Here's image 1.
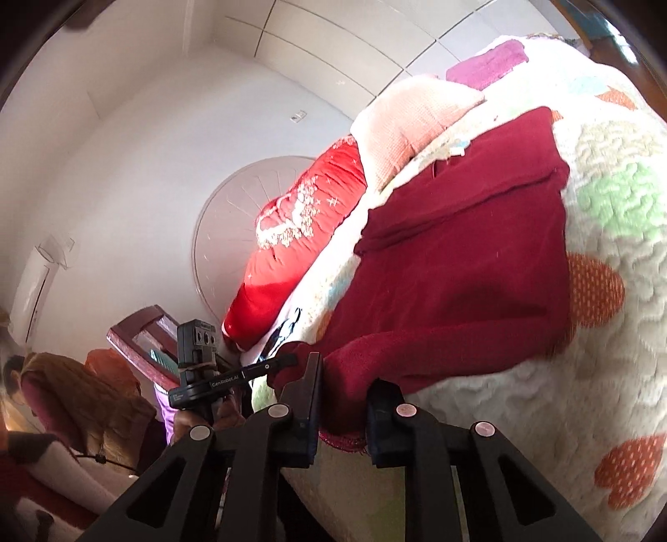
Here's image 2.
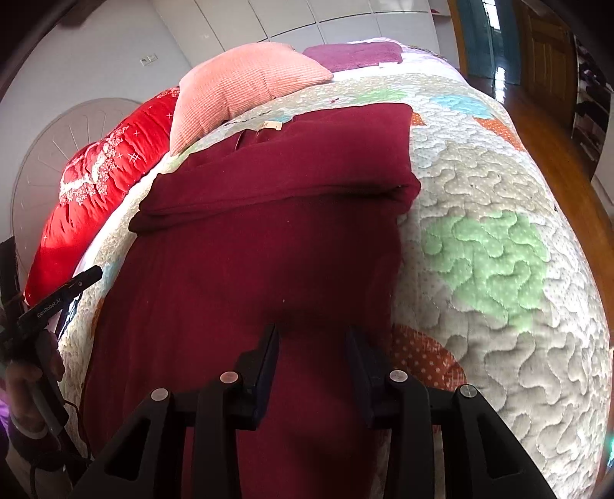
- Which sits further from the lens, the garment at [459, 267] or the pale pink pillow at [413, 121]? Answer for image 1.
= pale pink pillow
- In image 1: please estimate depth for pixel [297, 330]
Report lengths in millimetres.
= 544
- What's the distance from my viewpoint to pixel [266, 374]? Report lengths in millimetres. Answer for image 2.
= 85
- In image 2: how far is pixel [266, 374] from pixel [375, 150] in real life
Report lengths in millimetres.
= 178
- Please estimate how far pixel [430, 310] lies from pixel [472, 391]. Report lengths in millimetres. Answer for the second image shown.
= 63
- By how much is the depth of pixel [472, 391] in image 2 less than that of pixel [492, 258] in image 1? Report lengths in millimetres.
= 128
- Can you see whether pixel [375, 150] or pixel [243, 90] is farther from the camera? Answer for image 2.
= pixel [243, 90]
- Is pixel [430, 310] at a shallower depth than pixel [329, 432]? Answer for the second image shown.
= Nope.
